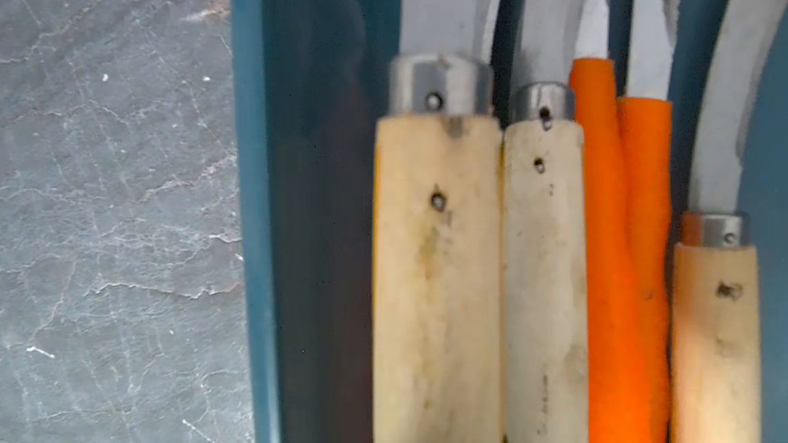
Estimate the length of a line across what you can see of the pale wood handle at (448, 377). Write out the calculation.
Physical size: about 2.0 cm
Edges: (373, 377), (501, 377)
Size in pixels = 501 - 373 = 128 px
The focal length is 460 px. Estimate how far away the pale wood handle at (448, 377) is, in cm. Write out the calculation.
Depth = focal length * physical size / size in pixels = 460 * 2.0 / 128 = 7.2 cm
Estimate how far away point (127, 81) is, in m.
0.183
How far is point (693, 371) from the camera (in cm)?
12.5
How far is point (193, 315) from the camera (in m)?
0.191
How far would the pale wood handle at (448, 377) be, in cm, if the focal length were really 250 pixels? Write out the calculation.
Depth = focal length * physical size / size in pixels = 250 * 2.0 / 128 = 3.9 cm
